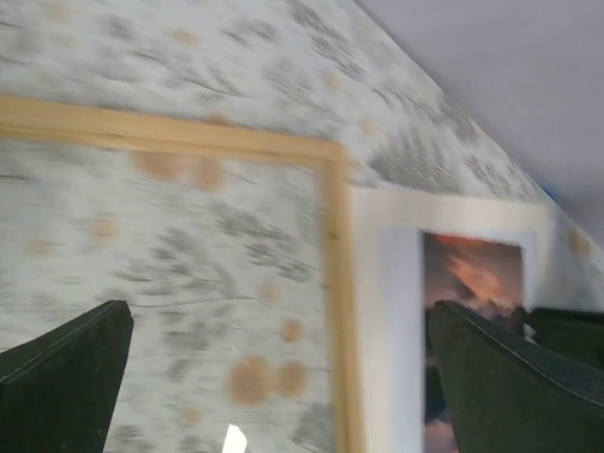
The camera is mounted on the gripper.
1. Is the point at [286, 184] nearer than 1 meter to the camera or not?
yep
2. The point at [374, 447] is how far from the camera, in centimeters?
approximately 46.0 centimeters
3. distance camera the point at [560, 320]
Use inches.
approximately 14.1 inches
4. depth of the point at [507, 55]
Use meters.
approximately 0.518 meters
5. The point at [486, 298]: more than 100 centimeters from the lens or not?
nope
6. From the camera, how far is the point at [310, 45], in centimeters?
approximately 46.2 centimeters
